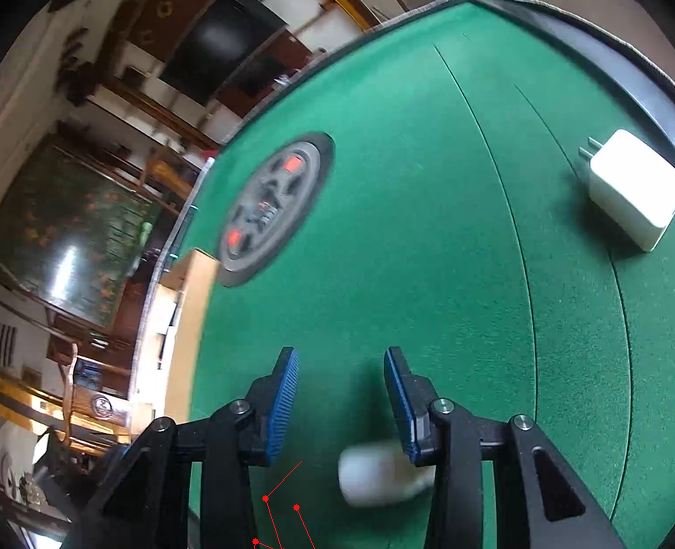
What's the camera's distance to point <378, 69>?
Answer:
30.9cm.
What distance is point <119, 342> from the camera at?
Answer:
224.2cm.
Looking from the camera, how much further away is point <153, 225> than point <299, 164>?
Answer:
130.5cm.
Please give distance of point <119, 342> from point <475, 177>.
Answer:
337.6cm.
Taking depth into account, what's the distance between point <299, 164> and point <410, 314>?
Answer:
24.2cm.
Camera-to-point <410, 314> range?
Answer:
14.3cm.
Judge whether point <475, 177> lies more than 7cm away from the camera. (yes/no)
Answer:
Yes.
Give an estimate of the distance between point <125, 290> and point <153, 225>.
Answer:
153.3cm.
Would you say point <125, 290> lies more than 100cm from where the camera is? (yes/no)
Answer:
Yes.
